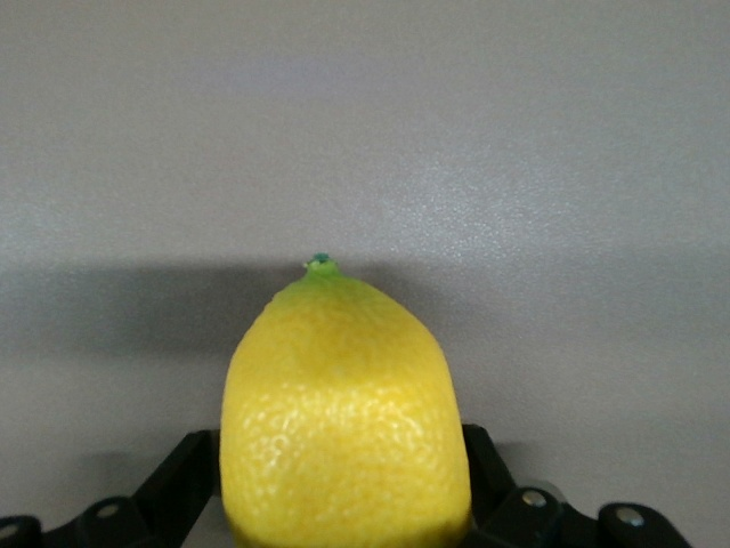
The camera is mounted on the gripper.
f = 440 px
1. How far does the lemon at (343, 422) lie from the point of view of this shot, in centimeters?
About 8.7 cm.
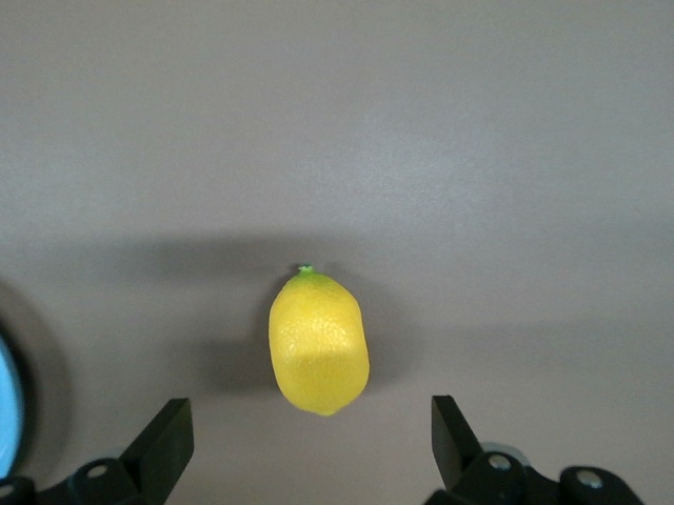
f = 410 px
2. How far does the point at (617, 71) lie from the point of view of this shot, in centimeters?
About 26.9 cm.
